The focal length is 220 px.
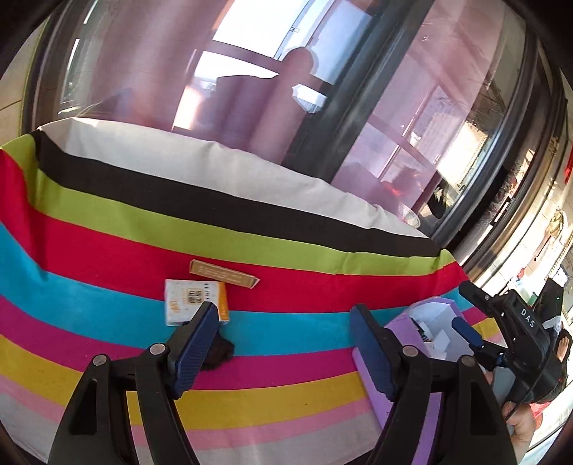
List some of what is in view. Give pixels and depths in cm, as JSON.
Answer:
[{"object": "slim tan carton", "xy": [224, 273], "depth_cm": 25.4}]

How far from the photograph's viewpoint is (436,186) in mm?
580

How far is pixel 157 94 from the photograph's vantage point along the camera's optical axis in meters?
0.289

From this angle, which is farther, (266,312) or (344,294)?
(344,294)

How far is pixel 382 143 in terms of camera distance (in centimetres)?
40.8

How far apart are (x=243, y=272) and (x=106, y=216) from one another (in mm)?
198

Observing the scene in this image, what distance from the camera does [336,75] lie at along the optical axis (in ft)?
0.776

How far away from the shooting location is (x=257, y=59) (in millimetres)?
267

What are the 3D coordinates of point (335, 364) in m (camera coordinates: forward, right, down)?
(0.276, 0.073, 0.167)

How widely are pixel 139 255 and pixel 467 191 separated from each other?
801 millimetres

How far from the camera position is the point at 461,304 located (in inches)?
14.65

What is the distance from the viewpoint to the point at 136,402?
136mm

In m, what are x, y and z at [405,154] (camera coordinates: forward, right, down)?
(0.452, 0.304, -0.229)

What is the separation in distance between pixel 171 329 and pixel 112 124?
0.267 metres

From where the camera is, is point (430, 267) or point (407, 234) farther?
point (430, 267)

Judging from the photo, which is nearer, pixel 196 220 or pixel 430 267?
pixel 196 220

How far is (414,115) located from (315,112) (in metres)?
0.279

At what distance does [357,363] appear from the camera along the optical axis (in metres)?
0.285
